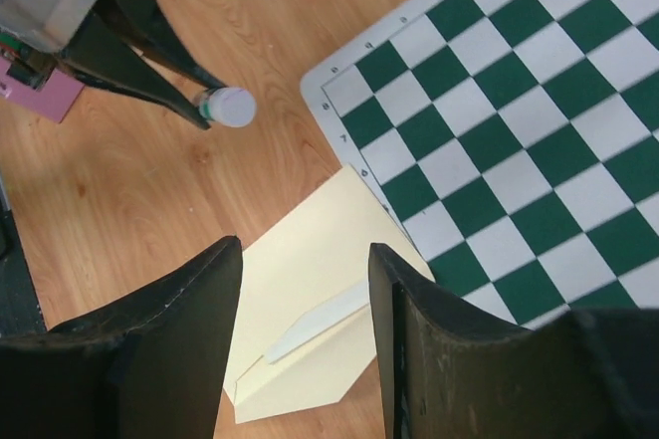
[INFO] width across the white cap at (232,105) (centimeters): 1.9
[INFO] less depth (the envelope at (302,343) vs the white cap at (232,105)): white cap
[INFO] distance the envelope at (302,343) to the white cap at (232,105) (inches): 9.3
